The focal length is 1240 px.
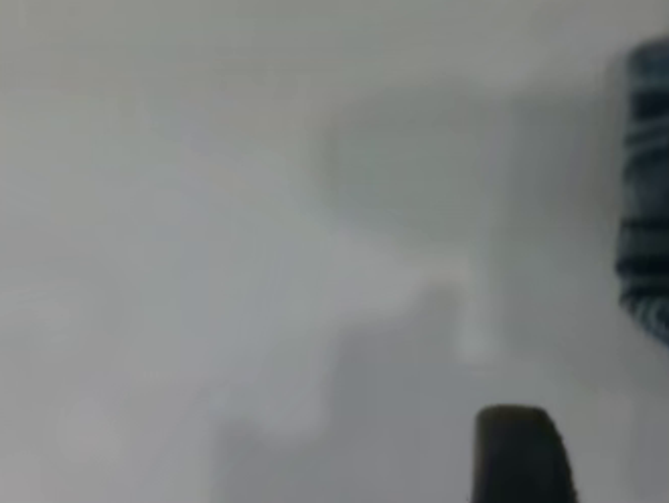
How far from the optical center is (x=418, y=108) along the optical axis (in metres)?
0.25

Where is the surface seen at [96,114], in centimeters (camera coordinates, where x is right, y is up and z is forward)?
(-4.9, 2.8, 25.5)

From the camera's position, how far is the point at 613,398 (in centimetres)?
23.7

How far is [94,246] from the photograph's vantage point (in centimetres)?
25.4

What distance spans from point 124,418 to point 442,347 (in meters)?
0.07

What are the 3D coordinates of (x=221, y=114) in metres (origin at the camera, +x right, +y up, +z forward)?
(-0.023, 0.028, 0.252)

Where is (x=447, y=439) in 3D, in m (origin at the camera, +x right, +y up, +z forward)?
(0.022, -0.036, 0.242)

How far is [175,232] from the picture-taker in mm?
252

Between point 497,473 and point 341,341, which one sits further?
point 341,341

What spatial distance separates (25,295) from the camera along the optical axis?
25.5 centimetres

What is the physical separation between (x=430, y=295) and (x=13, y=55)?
0.10 meters

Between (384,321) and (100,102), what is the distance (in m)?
0.07

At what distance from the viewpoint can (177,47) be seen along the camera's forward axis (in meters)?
0.25

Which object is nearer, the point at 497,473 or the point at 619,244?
the point at 497,473

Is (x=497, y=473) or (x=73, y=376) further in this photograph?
(x=73, y=376)

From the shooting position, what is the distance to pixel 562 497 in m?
0.11

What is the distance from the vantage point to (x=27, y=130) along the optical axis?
25.7 cm

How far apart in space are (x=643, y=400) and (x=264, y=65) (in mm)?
99

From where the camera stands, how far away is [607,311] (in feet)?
0.78

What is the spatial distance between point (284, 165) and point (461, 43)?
43mm
